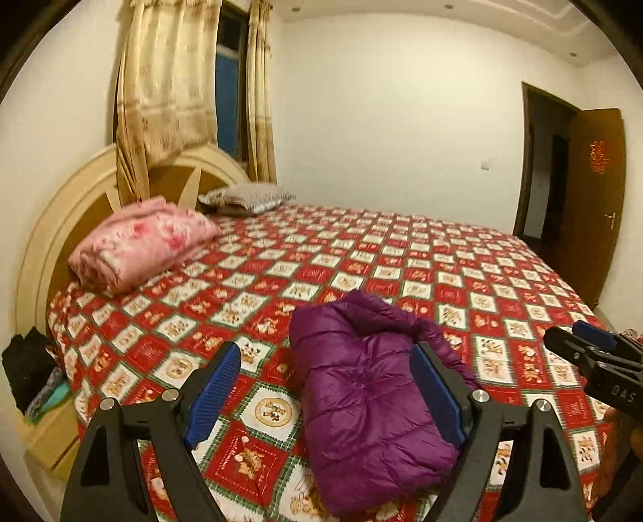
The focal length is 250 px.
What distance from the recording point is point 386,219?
1.307 meters

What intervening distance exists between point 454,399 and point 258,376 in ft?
1.098

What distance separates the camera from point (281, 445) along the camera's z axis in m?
0.249

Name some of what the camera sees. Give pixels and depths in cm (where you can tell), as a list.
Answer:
- grey pillow [249, 197]: 130.7 cm
- brown door [591, 200]
- folded pink quilt [140, 240]: 59.4 cm
- cream headboard [52, 240]

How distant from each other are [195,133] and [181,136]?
0.140 m

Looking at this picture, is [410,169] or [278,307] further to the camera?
[410,169]

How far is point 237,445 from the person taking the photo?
0.789 ft

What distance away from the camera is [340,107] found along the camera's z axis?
1888mm

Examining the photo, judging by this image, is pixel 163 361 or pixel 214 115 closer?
pixel 163 361

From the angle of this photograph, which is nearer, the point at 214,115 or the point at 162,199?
the point at 162,199

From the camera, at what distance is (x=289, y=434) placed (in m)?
0.265

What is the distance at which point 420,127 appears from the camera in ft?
5.929

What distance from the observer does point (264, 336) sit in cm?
44.2

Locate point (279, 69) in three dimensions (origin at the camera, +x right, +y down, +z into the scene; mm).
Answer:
(-446, -2060, 1778)

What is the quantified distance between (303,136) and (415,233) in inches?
64.39

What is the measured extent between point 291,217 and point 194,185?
62.8 centimetres

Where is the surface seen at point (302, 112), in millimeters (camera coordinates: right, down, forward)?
(-202, -1566, 1977)

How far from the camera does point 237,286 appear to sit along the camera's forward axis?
2.055 ft
